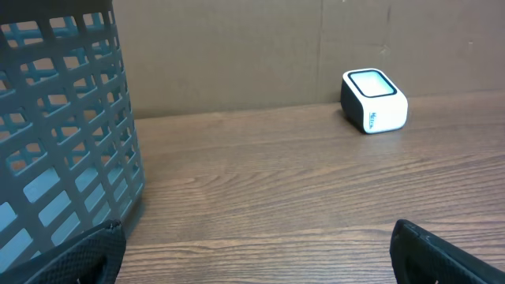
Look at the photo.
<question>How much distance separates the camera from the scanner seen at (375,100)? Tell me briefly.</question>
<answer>Relative to the camera, the scanner seen at (375,100) sits at a depth of 46.5cm.</answer>
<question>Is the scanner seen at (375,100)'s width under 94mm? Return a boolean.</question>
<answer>false</answer>
